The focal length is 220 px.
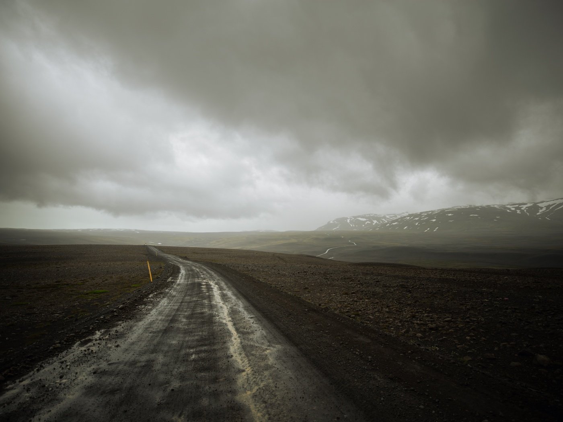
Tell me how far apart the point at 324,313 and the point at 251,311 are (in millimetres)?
3523

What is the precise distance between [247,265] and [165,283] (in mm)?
17187

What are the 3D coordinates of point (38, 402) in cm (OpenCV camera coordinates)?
(-457, 361, 415)

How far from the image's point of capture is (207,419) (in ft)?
12.5

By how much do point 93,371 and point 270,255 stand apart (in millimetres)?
58552

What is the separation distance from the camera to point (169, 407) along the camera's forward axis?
4113 millimetres

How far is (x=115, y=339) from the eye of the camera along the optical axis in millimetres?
7328

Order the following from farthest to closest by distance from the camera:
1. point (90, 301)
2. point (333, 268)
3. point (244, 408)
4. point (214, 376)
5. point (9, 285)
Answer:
point (333, 268) → point (9, 285) → point (90, 301) → point (214, 376) → point (244, 408)

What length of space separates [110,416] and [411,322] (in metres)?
9.94

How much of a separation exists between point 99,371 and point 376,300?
1240cm

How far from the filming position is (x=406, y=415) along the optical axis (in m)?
4.12

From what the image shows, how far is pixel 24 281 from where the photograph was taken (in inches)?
744

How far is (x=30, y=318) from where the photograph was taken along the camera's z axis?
9.47 metres

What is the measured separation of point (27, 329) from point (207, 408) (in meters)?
9.12

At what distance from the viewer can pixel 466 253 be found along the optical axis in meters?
76.5

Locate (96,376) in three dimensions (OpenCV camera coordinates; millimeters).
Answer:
(-4304, 3864, 5145)

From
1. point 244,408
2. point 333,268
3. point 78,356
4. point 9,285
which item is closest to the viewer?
point 244,408

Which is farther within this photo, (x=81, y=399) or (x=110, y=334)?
(x=110, y=334)

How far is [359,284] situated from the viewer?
17.6 m

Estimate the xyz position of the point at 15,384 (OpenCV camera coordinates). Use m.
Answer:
(-5.72, 3.73, 4.74)

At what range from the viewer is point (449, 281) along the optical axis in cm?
1678

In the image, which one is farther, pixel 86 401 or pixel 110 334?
pixel 110 334
